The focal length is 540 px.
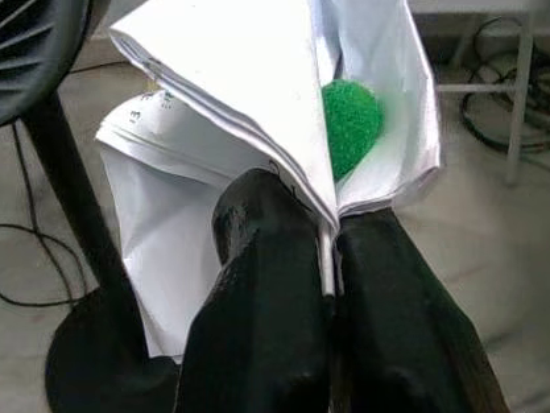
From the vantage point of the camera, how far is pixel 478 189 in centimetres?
98.2

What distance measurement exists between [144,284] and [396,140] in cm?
6.5

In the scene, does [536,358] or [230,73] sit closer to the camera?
[230,73]

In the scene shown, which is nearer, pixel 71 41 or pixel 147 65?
pixel 147 65

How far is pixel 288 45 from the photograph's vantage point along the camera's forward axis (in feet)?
0.30

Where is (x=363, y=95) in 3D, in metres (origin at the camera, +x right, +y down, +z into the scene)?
(0.017, -0.021, 0.100)

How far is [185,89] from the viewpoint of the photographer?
85 millimetres

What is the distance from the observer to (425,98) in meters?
0.09

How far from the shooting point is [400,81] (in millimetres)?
99

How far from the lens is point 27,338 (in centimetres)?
83.7

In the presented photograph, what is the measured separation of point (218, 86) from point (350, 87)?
30 mm

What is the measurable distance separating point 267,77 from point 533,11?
0.82 metres

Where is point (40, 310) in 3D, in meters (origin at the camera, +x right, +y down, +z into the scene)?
(-0.375, 0.166, 0.861)

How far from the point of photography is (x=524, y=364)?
79.8 cm

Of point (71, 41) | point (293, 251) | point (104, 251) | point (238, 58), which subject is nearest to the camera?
point (293, 251)

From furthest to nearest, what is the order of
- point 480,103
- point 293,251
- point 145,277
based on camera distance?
1. point 480,103
2. point 145,277
3. point 293,251

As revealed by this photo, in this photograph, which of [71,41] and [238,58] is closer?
[238,58]

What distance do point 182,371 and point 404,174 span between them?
0.04m

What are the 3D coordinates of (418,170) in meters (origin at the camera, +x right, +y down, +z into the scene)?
(0.022, -0.006, 0.084)

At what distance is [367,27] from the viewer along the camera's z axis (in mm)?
109

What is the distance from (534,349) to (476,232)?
0.20m

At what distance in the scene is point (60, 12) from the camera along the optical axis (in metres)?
0.26
